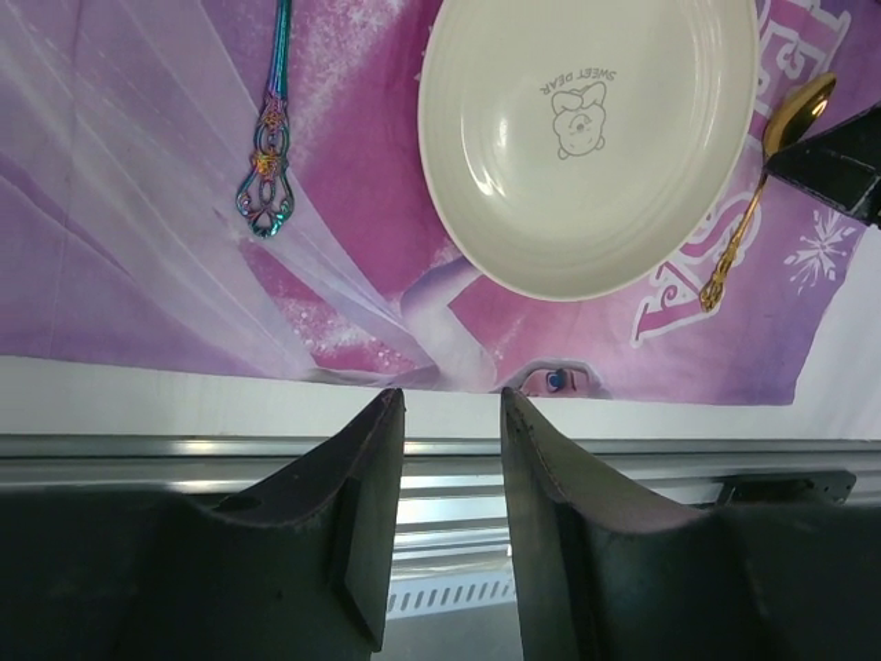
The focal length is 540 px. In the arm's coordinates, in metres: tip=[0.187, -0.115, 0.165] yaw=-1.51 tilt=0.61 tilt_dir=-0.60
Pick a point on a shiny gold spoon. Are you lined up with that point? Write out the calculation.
Shiny gold spoon: at (800, 110)
Spot straight below the gripper: (339, 265)
Gap right in the picture ≈ 0.287 m
Gap up in the picture ≈ 0.071 m
Picture right, in the arm's axes = (cos(yaw), sin(yaw)) = (cos(-1.51), sin(-1.51)) = (0.061, -0.998)
Picture up, in the arm's axes = (-sin(yaw), cos(yaw)) = (0.998, 0.061)
Move = gap right × picture right + gap up × picture up = 0.287 × (0.061, -0.998) + 0.071 × (0.998, 0.061) = (0.088, -0.282) m
Target = tip + move = (0.187, -0.115) + (0.088, -0.282) = (0.275, -0.397) m
Length of the move = √(0.088² + (-0.282)²) = 0.295 m
Lined up (within 0.02 m)? 0.295 ≥ 0.02, so no
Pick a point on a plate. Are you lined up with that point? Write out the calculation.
Plate: at (585, 123)
Spot straight below the gripper: (339, 265)
Gap right in the picture ≈ 0.138 m
Gap up in the picture ≈ 0.066 m
Picture right, in the arm's axes = (cos(yaw), sin(yaw)) = (cos(-1.51), sin(-1.51)) = (0.061, -0.998)
Picture up, in the arm's axes = (-sin(yaw), cos(yaw)) = (0.998, 0.061)
Move = gap right × picture right + gap up × picture up = 0.138 × (0.061, -0.998) + 0.066 × (0.998, 0.061) = (0.074, -0.134) m
Target = tip + move = (0.187, -0.115) + (0.074, -0.134) = (0.261, -0.249) m
Length of the move = √(0.074² + (-0.134)²) = 0.153 m
Lined up (within 0.02 m)? 0.153 ≥ 0.02, so no
